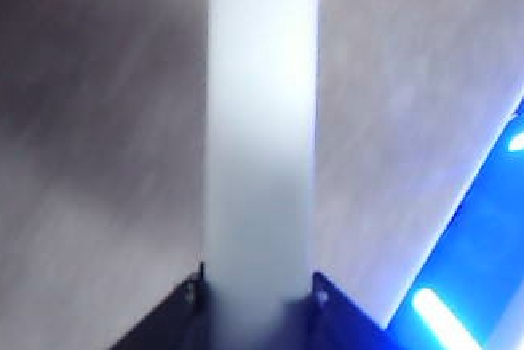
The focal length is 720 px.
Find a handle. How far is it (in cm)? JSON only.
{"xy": [261, 87], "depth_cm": 10.8}
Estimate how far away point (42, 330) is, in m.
0.229
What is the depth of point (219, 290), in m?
0.116
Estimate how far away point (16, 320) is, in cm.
22.8
